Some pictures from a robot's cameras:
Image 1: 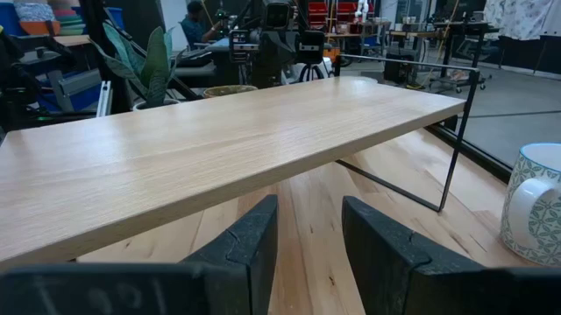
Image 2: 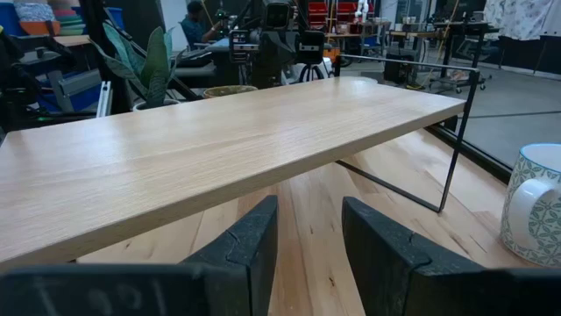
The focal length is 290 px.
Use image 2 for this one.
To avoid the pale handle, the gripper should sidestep left.
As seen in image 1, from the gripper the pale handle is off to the right.
